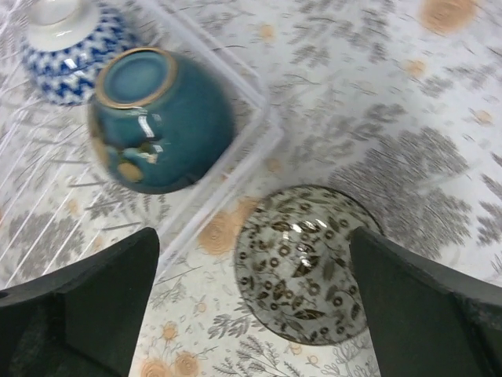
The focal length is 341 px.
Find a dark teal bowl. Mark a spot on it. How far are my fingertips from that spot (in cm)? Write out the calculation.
Where the fingertips would meet: pixel (253, 234), depth ≈ 14.9 cm
Dark teal bowl: pixel (155, 118), depth ≈ 23.3 cm
Forward = object depth − fingertip depth = 23.3 − 14.9 = 8.4 cm
Right of the fingertips ≈ -6.8 cm
Down from the fingertips ≈ -6.9 cm
Total distance = √(forward² + right² + down²) = √(8.4² + (-6.8)² + (-6.9)²) = 12.8 cm
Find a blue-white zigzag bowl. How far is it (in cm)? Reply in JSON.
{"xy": [69, 47], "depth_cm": 28.0}
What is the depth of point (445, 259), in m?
0.268
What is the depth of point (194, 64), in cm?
25.0
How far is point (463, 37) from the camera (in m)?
0.269
